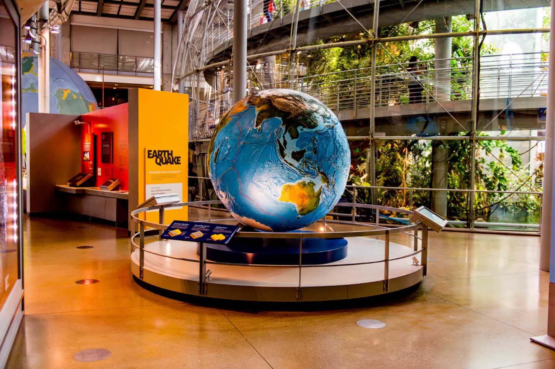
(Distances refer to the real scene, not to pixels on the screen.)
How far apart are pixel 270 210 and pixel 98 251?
3998 mm

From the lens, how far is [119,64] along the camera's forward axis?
102 ft

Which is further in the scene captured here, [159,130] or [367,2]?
[367,2]

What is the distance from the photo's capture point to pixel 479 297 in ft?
19.7

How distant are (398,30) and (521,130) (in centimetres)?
411

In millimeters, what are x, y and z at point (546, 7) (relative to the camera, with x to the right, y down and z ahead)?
(6704, -4405, 11781)

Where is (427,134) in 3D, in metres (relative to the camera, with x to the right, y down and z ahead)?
(3.99, -1.34, 12.56)

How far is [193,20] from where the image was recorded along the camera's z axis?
18.5 m

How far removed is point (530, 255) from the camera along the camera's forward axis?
28.4 feet

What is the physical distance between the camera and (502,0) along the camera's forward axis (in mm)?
11953

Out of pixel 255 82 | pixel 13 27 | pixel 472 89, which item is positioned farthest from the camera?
pixel 255 82

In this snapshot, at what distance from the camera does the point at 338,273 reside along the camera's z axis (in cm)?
608

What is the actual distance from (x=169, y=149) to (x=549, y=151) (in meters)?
7.13

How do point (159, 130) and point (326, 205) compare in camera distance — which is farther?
point (159, 130)

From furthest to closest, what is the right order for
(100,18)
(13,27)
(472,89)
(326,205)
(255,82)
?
(100,18)
(255,82)
(472,89)
(326,205)
(13,27)

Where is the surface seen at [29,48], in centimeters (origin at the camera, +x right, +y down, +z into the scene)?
(-865, -475, 1650)

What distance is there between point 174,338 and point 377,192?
9.51m

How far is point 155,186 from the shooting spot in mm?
9859

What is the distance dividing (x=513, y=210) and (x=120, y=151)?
9.92 meters

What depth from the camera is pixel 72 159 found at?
44.9 feet

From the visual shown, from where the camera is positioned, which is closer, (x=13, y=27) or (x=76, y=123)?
(x=13, y=27)

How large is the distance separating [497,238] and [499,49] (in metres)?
4.97

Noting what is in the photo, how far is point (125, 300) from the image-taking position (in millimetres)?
5555
